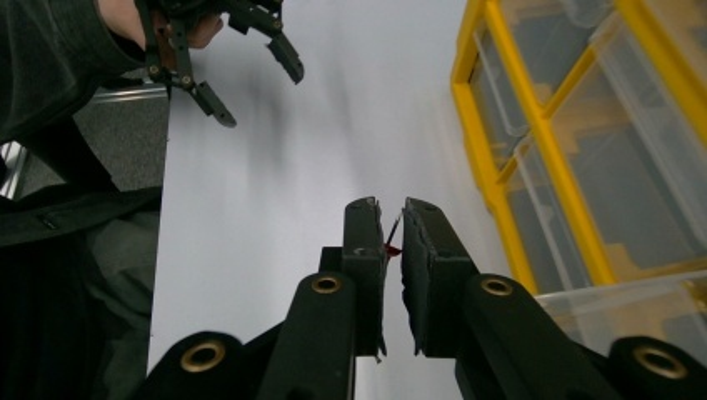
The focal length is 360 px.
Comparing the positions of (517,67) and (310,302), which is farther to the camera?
(517,67)

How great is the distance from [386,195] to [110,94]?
4.289 feet

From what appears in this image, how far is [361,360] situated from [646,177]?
231mm

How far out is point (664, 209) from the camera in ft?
0.531

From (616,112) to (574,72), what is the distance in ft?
0.118

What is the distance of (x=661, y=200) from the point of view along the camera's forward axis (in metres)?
0.163

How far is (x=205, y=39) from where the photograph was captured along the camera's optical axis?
1.084 feet

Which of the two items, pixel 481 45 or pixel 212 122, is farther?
pixel 212 122

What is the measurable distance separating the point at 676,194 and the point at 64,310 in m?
0.497

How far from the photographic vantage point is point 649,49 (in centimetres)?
15.4

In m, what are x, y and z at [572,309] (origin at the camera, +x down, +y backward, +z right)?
(0.038, -0.126, 0.077)

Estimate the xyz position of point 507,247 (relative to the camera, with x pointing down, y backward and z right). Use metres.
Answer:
(0.041, -0.312, 0.133)

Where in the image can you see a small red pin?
(392,247)

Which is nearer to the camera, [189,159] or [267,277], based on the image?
[267,277]

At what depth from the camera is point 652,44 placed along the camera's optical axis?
152 mm

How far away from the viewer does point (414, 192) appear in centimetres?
36.0

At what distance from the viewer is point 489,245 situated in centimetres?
33.4

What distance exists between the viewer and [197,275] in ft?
1.083
